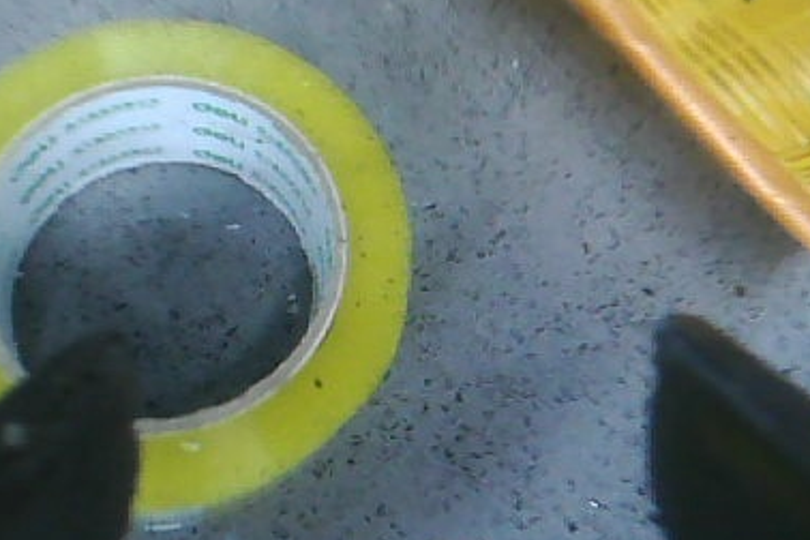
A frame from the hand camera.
### How should I move, left or right, to get my gripper in line with the tape seen at (129, 93)?
left

### the depth at the tape seen at (129, 93)? (in m) Leave out the unit.
0.25

